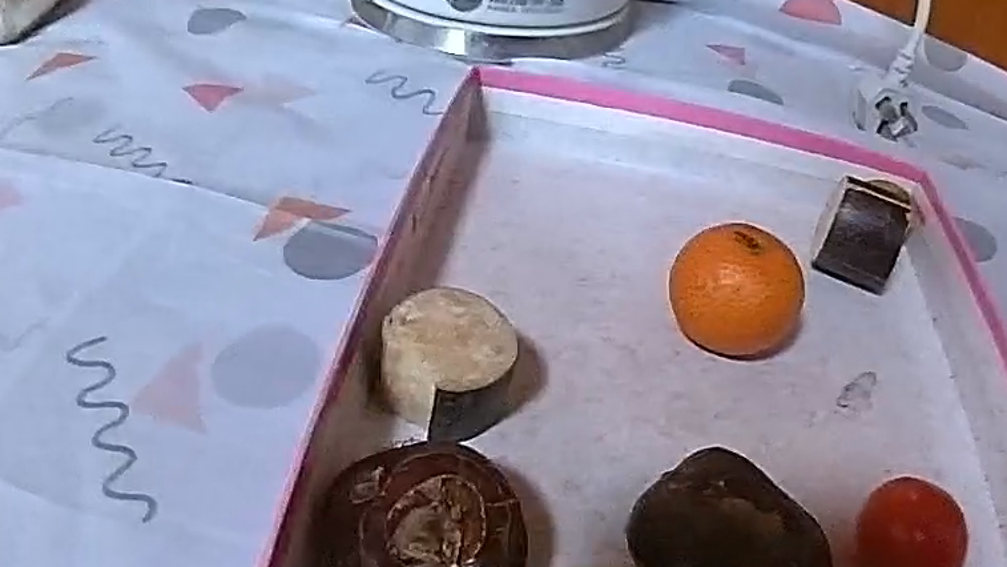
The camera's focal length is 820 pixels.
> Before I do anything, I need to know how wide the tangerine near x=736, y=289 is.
0.039 metres.
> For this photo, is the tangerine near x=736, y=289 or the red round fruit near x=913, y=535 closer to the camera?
The red round fruit.
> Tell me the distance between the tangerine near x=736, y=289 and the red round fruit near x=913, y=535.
0.083 metres.
